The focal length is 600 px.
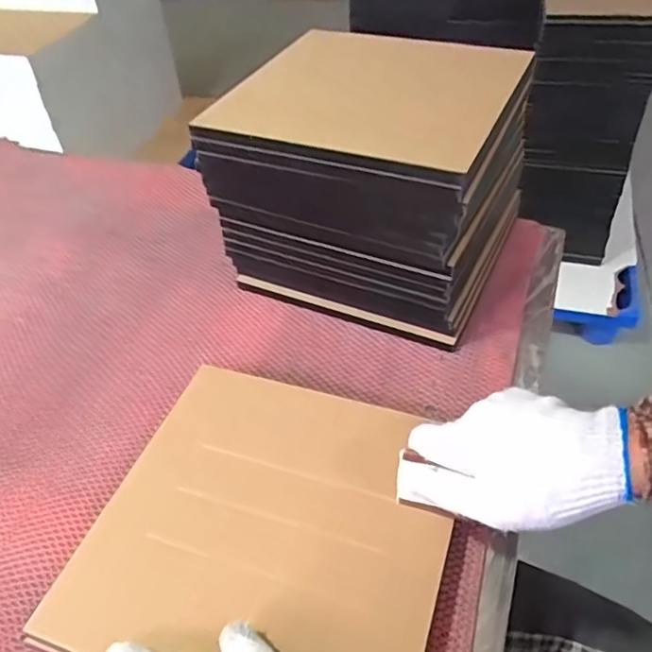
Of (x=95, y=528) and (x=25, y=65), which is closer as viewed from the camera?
(x=95, y=528)

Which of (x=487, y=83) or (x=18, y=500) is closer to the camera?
(x=18, y=500)

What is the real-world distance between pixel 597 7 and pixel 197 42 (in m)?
1.334

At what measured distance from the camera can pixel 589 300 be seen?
1.503 m

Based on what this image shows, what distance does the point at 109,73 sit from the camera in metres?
1.704

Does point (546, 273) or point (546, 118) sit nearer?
point (546, 273)

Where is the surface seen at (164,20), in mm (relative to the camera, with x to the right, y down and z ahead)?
(-546, -1035, 2039)

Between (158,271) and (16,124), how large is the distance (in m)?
1.245

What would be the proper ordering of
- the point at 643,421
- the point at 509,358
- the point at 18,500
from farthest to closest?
the point at 509,358 → the point at 18,500 → the point at 643,421

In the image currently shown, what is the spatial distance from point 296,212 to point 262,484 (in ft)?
0.789

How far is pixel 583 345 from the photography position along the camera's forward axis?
1.460 m

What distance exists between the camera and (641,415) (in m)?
0.362

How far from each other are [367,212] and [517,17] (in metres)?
1.007

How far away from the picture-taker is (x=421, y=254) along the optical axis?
51.4cm

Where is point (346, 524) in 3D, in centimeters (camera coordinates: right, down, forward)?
(1.4, 14.1, 42.7)

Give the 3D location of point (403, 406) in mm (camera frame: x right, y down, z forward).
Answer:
(69, 72, 535)

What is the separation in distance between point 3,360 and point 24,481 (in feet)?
0.486

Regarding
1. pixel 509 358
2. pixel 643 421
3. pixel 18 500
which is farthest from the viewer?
pixel 509 358

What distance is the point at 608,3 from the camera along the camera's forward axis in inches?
48.42

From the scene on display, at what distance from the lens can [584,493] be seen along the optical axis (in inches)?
13.87

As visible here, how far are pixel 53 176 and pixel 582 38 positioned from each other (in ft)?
3.012

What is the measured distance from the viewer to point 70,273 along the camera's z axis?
26.92 inches

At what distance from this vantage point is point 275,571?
404 mm
